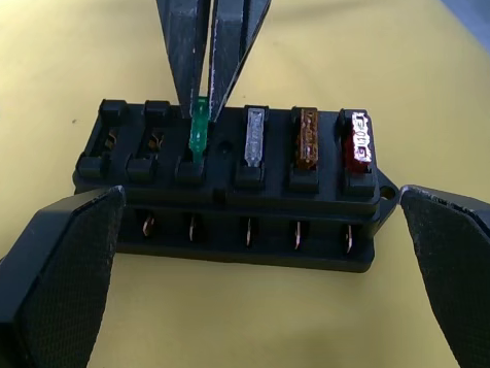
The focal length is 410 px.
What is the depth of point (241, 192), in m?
0.12
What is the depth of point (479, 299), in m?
0.07
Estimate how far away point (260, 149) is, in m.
0.12
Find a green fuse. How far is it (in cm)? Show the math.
Position in the image: (200, 132)
Opposite edges: (195, 161), (202, 96)
Size in pixels = √((202 - 195)² + (161 - 96)²) = 65 px
True size ≈ 2.1 cm
Distance from the camera = focal length · true size / size in pixels = 410 · 2.1 / 65 = 13.2 cm
